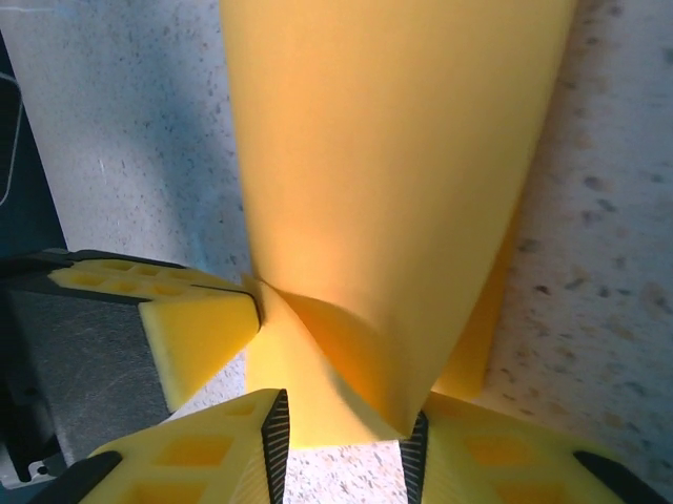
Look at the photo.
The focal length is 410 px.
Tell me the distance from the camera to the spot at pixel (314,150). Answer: 0.106 meters
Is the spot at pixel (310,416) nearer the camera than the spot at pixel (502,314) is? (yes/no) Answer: No
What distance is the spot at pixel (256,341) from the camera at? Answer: 0.157 meters
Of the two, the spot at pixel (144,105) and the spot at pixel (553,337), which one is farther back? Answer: The spot at pixel (144,105)
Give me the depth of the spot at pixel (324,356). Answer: 0.122 meters
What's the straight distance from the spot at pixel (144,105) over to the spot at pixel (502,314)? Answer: 0.192 meters
